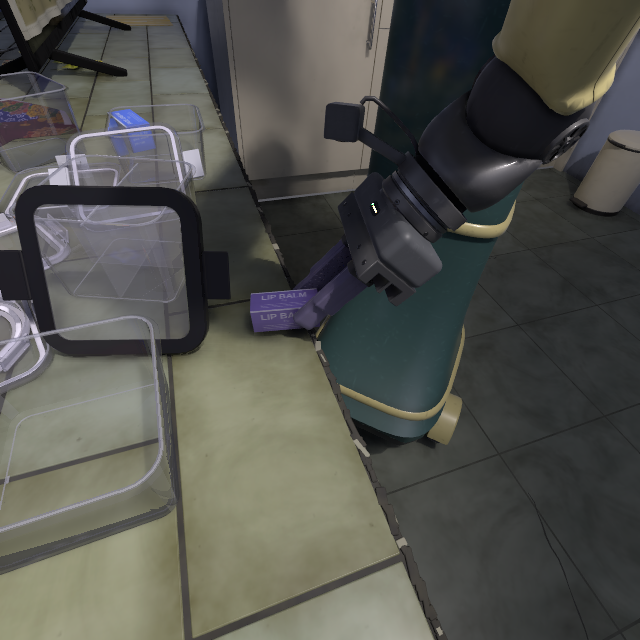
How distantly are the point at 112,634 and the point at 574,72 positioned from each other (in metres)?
0.39

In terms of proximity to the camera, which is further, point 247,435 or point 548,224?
point 548,224

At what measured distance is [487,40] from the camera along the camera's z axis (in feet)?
1.51

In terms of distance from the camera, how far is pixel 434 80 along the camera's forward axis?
20.20 inches

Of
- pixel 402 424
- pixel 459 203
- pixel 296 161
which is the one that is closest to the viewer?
pixel 459 203

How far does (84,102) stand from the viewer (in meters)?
0.79

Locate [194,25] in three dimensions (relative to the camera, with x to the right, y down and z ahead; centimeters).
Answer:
(-60.2, -141.2, 173.3)

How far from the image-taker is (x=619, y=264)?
168.7 cm

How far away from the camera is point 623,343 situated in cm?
133.8

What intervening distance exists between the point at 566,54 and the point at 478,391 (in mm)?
1115

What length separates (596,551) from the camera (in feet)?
2.83

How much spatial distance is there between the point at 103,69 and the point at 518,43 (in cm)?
109.9

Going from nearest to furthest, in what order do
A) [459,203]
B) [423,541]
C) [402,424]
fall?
1. [459,203]
2. [402,424]
3. [423,541]

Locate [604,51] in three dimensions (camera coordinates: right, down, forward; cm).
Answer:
(13.8, -13.0, 17.5)

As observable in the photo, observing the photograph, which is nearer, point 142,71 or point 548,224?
point 142,71

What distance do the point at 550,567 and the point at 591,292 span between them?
116.1 centimetres

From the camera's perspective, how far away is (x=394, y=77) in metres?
0.54

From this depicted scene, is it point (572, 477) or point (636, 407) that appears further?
point (636, 407)

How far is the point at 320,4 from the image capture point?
1366 mm

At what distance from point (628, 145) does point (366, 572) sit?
2.36 meters

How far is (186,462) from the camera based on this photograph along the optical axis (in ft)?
0.88

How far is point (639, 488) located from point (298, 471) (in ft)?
3.85

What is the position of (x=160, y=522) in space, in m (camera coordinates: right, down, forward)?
(-0.106, 0.134, 0.239)
